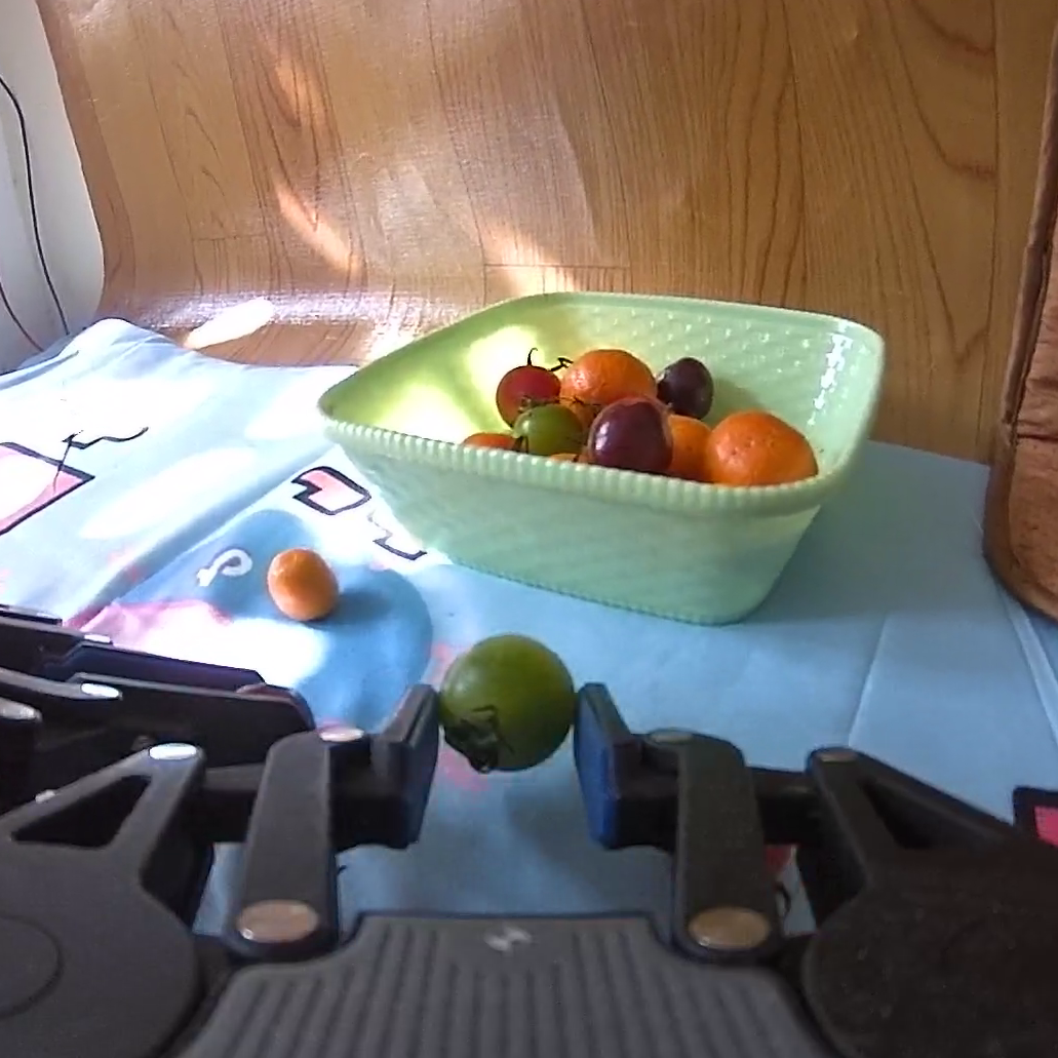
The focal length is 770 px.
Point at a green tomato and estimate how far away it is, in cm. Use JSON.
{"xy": [508, 701], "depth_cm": 13.8}
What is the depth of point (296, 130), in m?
0.43
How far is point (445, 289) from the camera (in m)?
0.44
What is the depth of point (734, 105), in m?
0.29
